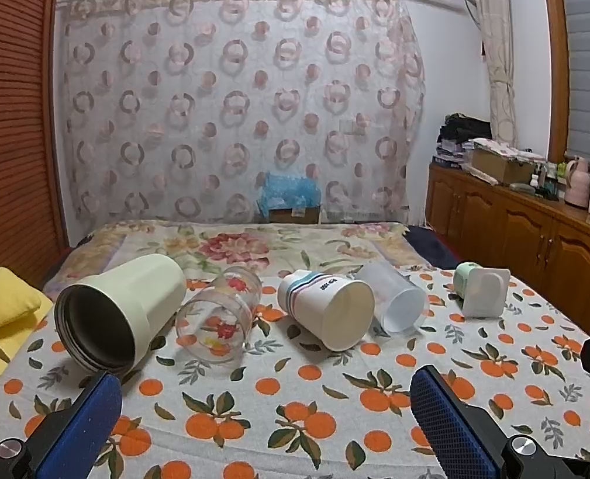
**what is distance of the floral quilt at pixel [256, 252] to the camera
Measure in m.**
approx. 1.309 metres

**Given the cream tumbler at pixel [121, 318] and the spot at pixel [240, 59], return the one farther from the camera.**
the spot at pixel [240, 59]

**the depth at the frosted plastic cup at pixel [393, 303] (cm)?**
approx. 35.9 centimetres

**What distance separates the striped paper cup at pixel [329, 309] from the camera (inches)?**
approx. 12.5 inches

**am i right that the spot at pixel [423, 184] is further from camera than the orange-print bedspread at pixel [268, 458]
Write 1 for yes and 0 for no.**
1

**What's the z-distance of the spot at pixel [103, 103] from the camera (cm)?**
approx. 190.1 centimetres

